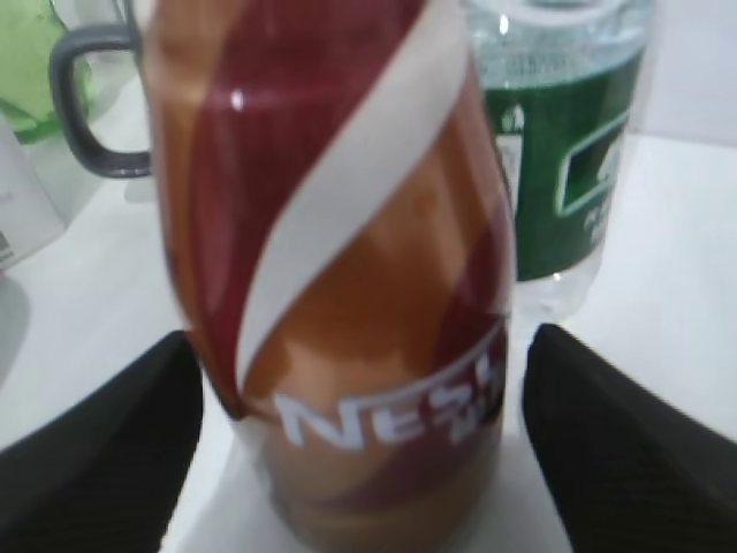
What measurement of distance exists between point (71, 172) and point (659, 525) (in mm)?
264

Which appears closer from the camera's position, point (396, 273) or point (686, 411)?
point (396, 273)

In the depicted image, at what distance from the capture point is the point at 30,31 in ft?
0.856

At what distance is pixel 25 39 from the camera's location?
256 millimetres

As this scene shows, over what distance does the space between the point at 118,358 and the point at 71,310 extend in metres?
0.033

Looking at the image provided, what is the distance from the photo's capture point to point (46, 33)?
27.3 cm

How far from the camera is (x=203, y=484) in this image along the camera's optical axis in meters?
0.145

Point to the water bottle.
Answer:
(565,150)

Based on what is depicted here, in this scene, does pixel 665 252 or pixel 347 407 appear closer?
pixel 347 407

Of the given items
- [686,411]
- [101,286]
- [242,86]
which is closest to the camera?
[242,86]

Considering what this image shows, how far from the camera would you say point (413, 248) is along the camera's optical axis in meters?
0.074

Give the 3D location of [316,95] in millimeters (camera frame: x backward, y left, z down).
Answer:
(-67, 7, -19)

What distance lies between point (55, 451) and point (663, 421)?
0.085 m

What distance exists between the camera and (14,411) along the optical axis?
168 mm

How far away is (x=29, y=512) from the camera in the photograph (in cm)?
6.2

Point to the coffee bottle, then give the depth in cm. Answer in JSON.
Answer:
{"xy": [344, 265], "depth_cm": 7.3}

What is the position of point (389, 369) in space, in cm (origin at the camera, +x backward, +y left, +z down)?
(-8.1, -0.3, 1.6)

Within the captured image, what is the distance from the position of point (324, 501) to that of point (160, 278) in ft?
0.417

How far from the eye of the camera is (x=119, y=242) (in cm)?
22.0
